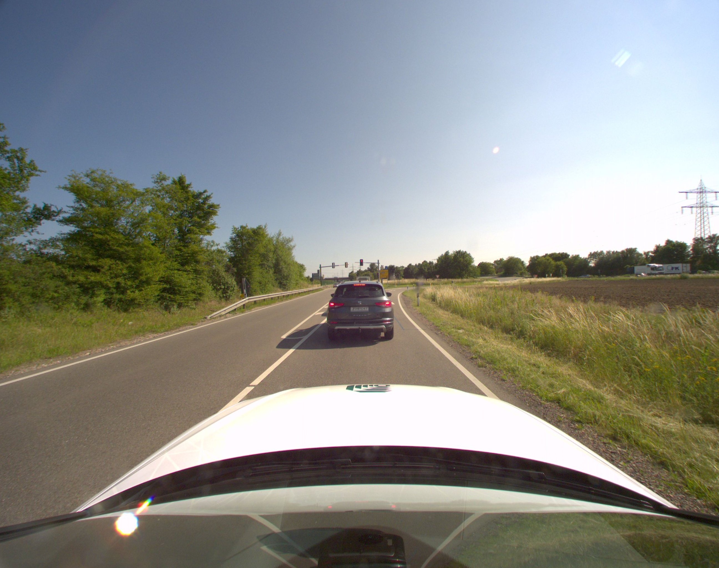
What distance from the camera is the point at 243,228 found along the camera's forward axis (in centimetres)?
2446

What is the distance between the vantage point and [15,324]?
24.5 feet

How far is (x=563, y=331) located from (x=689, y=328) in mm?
1886

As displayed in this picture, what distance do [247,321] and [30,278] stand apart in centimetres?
714

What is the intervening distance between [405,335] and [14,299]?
11636 millimetres

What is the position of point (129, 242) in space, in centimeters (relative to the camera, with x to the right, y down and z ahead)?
(-961, -160, 1100)

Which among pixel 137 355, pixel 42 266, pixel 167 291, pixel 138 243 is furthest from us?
pixel 167 291

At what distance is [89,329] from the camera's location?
8.12 meters

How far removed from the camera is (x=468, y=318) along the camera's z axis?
11.6 m

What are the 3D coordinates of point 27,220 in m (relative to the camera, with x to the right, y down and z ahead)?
(-13.17, -2.39, 10.52)

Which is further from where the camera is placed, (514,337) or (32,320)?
(32,320)

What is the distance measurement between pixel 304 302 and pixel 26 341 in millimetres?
15958

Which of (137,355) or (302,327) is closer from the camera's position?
(137,355)

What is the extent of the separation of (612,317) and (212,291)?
2045 cm

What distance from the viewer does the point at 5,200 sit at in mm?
10393

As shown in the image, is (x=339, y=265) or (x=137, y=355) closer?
(x=137, y=355)

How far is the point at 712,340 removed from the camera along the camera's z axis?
442 centimetres

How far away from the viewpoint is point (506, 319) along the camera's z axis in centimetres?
900

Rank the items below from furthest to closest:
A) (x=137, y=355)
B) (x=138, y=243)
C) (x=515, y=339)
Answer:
1. (x=138, y=243)
2. (x=515, y=339)
3. (x=137, y=355)

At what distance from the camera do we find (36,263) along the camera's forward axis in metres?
9.72

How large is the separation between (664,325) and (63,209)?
19936mm

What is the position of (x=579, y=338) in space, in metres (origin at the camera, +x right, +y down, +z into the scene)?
(4.71, 1.21, 5.90)

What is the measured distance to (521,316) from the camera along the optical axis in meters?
8.57
